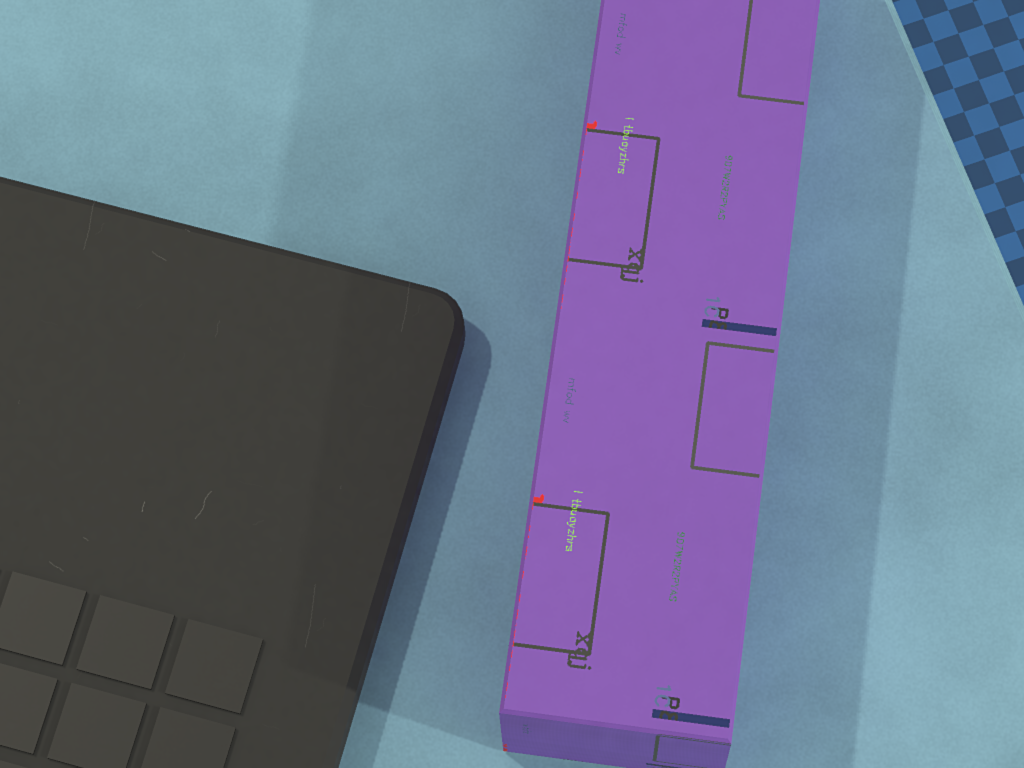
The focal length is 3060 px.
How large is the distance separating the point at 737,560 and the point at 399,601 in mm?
80

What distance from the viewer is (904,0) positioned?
1.661 metres

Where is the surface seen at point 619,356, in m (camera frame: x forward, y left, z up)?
(0.612, -0.022, 0.006)

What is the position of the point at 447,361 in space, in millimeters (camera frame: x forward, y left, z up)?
(643, 14, 5)

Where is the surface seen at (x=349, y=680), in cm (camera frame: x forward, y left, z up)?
(62.2, 3.3, -6.0)

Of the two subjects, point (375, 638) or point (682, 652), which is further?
point (375, 638)

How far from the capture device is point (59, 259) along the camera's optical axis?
2.136ft

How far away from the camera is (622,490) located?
60.4 cm

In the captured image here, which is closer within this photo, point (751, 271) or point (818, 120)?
point (751, 271)

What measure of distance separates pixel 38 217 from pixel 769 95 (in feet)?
0.519

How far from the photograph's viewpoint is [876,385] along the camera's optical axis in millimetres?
652

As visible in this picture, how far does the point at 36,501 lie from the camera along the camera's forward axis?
635mm

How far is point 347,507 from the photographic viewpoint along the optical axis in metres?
0.633

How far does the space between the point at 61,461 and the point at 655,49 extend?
15.0 cm

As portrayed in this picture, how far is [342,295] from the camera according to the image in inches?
25.49

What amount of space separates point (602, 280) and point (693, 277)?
0.060ft

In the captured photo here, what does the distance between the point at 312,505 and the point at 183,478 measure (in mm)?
28

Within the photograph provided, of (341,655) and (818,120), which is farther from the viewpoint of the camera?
(818,120)

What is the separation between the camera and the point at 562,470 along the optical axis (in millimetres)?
605

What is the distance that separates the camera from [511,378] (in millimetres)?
654

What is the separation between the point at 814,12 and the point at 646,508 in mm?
113
